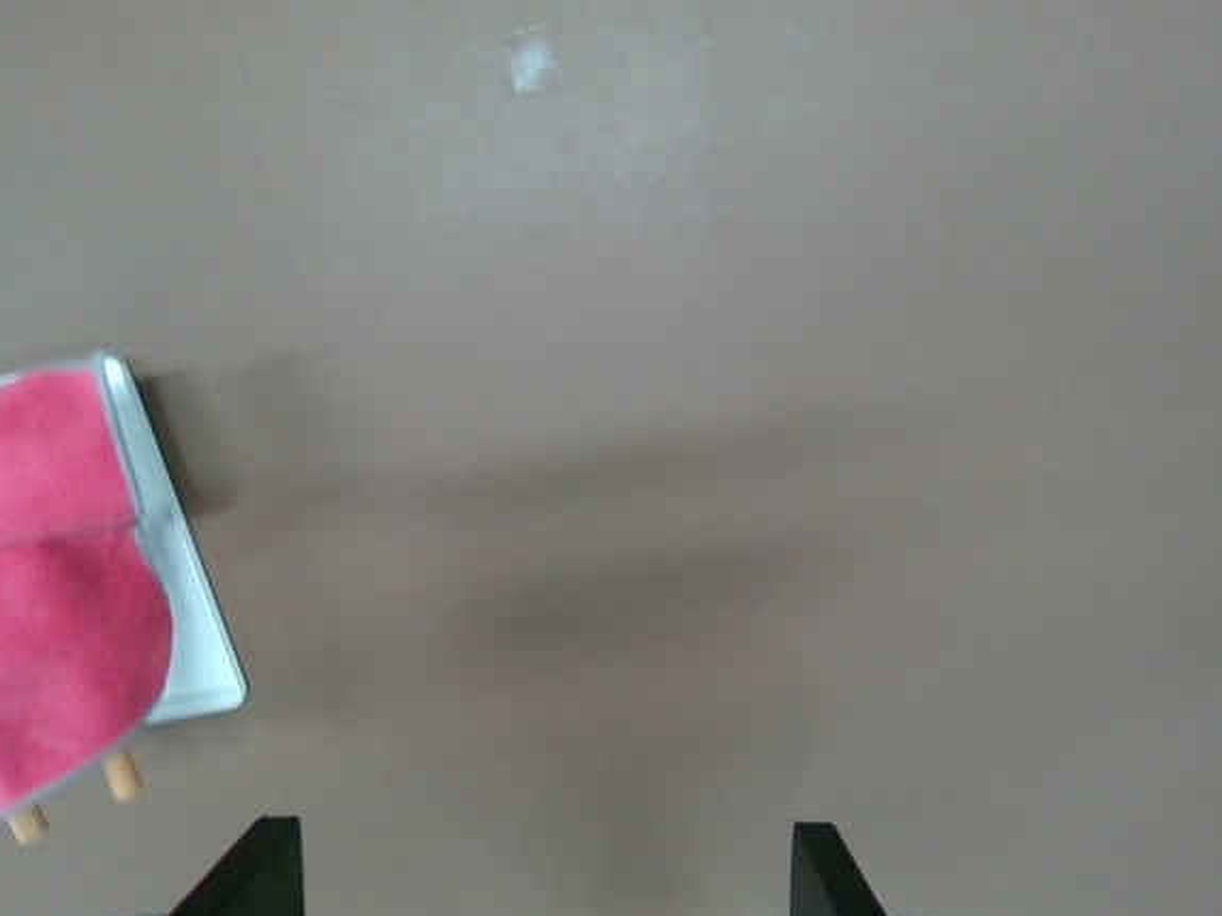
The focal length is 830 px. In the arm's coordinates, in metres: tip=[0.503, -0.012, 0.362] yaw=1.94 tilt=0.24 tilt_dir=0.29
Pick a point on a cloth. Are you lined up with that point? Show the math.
Cloth: pixel (43, 630)
Where the gripper would land: (596, 430)
Gap right in the image ≈ -0.288 m
Gap up in the image ≈ -0.074 m
Image right, in the arm's axes = (cos(yaw), sin(yaw)) = (cos(1.94), sin(1.94)) = (-0.361, 0.933)
Image up, in the arm's axes = (-sin(yaw), cos(yaw)) = (-0.933, -0.361)
Move = gap right × image right + gap up × image up = -0.288 × (-0.361, 0.933) + (-0.074) × (-0.933, -0.361) = (0.173, -0.242) m
Target = tip + move = (0.503, -0.012) + (0.173, -0.242) = (0.676, -0.254) m
Distance to move = √(0.173² + (-0.242)²) = 0.297 m
Lined up (within 0.02 m)? 0.297 ≥ 0.02, so no
